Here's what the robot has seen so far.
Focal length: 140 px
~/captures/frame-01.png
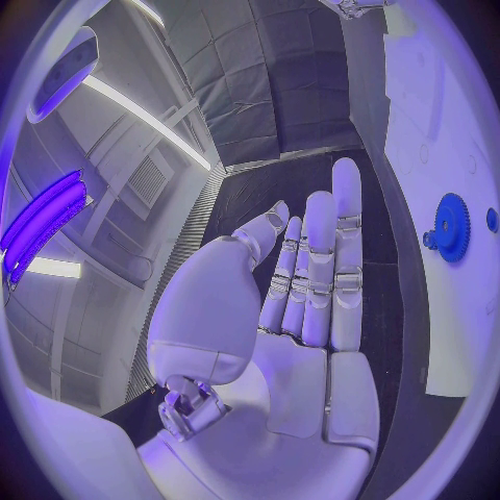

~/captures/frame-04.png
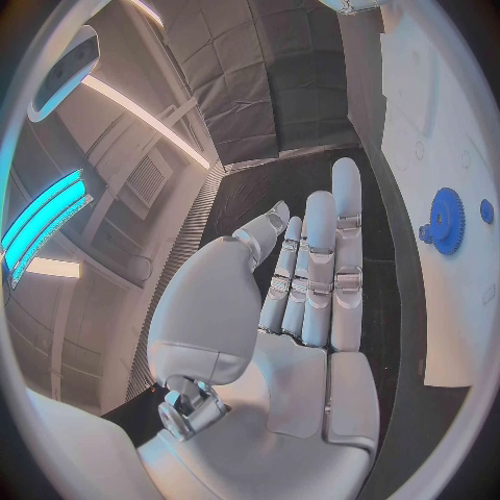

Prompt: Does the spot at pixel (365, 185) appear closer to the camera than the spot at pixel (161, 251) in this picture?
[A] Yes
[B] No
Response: A

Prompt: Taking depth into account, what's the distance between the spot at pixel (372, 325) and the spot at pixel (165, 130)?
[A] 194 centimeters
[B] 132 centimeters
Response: A

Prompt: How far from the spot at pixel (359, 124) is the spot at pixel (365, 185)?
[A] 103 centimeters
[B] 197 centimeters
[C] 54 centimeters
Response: C

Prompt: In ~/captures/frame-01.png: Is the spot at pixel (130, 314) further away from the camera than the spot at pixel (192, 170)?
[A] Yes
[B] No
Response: B

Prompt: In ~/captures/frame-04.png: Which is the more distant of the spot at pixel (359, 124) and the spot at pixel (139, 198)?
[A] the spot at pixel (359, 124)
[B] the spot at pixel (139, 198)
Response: B

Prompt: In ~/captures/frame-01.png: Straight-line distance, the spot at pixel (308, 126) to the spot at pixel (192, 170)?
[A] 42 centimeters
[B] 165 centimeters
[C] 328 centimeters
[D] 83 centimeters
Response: B

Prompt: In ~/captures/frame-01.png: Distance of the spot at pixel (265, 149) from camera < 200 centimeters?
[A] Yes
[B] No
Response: A

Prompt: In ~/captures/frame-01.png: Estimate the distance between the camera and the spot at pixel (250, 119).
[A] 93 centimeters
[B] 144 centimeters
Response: A

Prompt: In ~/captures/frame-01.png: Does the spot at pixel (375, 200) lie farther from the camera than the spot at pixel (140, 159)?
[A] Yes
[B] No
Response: B

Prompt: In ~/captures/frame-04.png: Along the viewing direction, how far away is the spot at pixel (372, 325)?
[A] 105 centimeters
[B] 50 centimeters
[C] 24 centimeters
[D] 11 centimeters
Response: B

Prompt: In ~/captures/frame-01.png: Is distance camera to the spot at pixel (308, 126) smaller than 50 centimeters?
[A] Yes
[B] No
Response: B

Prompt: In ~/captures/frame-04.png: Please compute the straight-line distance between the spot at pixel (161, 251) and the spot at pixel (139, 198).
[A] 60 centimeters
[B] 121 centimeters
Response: A

